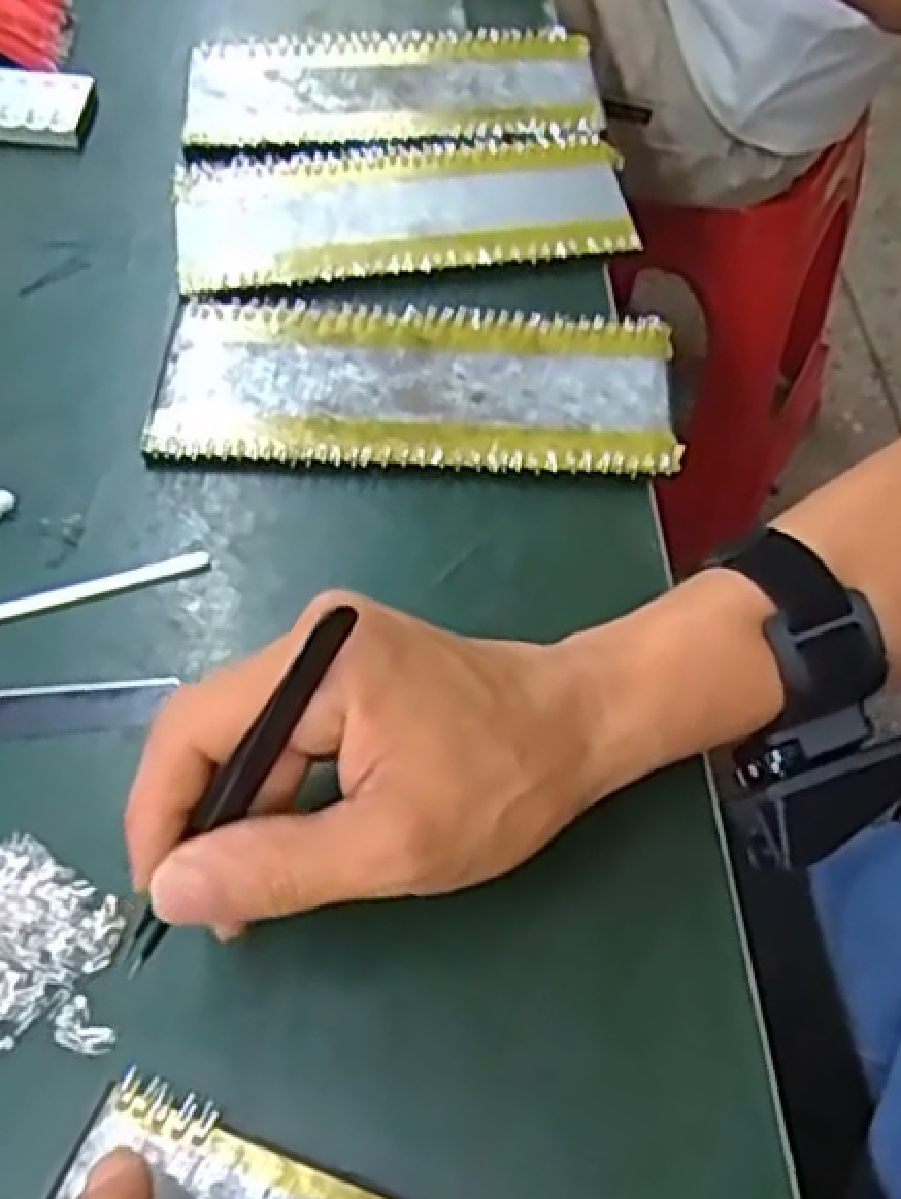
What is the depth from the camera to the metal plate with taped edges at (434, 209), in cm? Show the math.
Edges: (176, 230), (619, 188)
Actual size across the view ≈ 19.9 cm
Apparent size = √((619 − 176)² + (230 − 188)²) = 445 px
Focal length ≈ 1150 px
Distance from the camera = focal length × actual size ÷ apparent size = 1150 × 19.9 ÷ 445 = 51.4 cm
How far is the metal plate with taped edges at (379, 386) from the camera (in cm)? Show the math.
Edges: (157, 383), (669, 400)
Actual size across the view ≈ 20.4 cm
Apparent size = √((669 − 157)² + (400 − 383)²) = 512 px
Distance from the camera = focal length × actual size ÷ apparent size = 1150 × 20.4 ÷ 512 = 45.8 cm
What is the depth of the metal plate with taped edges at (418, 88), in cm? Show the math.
Edges: (186, 99), (596, 80)
Actual size across the view ≈ 20.0 cm
Apparent size = √((596 − 186)² + (99 − 80)²) = 410 px
Distance from the camera = focal length × actual size ÷ apparent size = 1150 × 20.0 ÷ 410 = 56.1 cm
